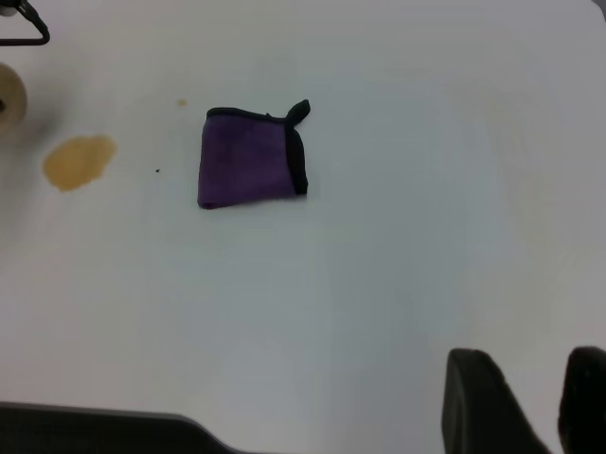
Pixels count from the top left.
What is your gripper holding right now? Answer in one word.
Nothing
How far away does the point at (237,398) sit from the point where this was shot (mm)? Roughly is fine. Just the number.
467
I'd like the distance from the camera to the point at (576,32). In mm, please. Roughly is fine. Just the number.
693
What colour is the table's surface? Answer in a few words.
White or pale grey
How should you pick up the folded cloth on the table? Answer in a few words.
Pinch a raised edge or corner
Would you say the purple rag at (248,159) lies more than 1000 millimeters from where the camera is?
no
